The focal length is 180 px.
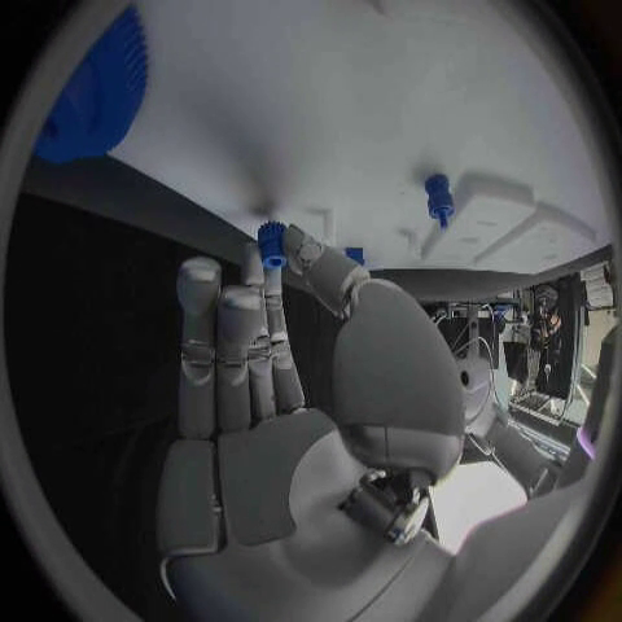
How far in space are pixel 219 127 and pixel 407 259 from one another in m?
0.215

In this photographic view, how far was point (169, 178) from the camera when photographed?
74 millimetres

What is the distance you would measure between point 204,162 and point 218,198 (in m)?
0.030

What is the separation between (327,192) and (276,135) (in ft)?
0.150

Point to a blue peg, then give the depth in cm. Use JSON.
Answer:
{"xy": [439, 196], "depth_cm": 6.8}

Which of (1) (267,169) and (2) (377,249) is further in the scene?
(2) (377,249)

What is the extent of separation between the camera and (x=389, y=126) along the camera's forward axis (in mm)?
51

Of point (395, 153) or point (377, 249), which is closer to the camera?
point (395, 153)

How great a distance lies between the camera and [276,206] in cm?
11.4

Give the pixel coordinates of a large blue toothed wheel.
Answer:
(92, 92)

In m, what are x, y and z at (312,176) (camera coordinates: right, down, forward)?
(0.004, -0.060, 0.087)

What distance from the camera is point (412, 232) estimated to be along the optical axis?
0.131m

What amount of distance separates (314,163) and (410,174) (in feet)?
0.169

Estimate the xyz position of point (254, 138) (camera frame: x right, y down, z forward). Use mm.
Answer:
(-23, -62, 62)

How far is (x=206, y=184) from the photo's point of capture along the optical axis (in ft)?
0.284

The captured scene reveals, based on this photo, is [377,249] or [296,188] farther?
[377,249]

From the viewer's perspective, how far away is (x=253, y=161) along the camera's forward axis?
7.5 centimetres

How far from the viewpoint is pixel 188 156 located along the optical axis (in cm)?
6.4

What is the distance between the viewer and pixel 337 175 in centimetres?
8.4
